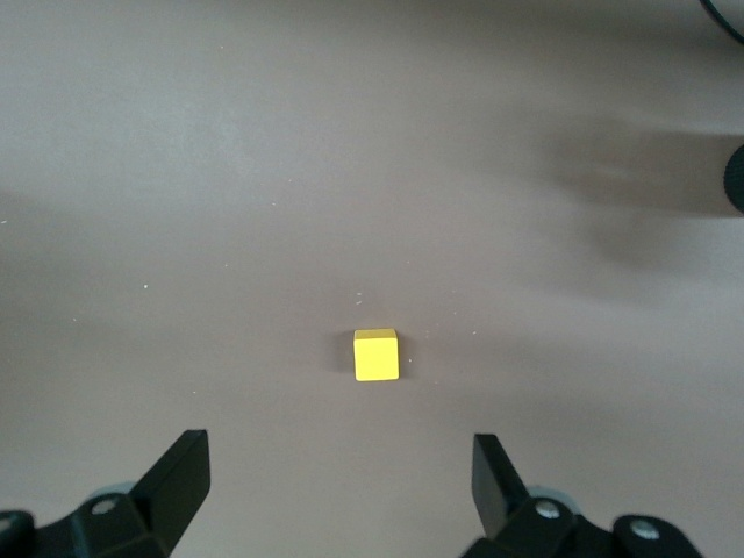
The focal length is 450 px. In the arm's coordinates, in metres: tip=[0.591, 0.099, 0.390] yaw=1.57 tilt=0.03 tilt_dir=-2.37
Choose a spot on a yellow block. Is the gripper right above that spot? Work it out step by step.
Yellow block: pixel (376, 345)
Going straight down, the gripper lands at: (370, 298)
Offset right in the image ≈ 0.007 m
Offset up in the image ≈ -0.048 m
Image right, in the arm's axes = (cos(yaw), sin(yaw)) = (cos(1.57), sin(1.57)) = (0.001, 1.000)
Image up, in the arm's axes = (-sin(yaw), cos(yaw)) = (-1.000, 0.001)
Move = offset right × image right + offset up × image up = 0.007 × (0.001, 1.000) + (-0.048) × (-1.000, 0.001) = (0.048, 0.007) m
New position = tip + move = (0.591, 0.099) + (0.048, 0.007) = (0.639, 0.106) m
Length of the move = √(0.048² + 0.007²) = 0.049 m
Lined up (within 0.02 m)? 0.049 ≥ 0.02, so no
